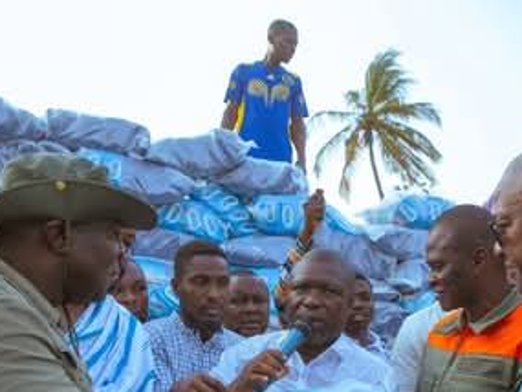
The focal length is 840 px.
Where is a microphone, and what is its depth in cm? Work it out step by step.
Pixel: (290, 343)
Edge pixels: (257, 391), (306, 321)
Span in pixels = sqrt((306 - 257)^2 + (391 - 321)^2) = 85 px
Real span ≈ 21.3 cm
Depth = focal length * real span / span in pixels = 840 * 21.3 / 85 = 210.5 cm
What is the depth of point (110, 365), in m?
2.367
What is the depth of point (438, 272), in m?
2.192
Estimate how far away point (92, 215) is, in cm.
167.9
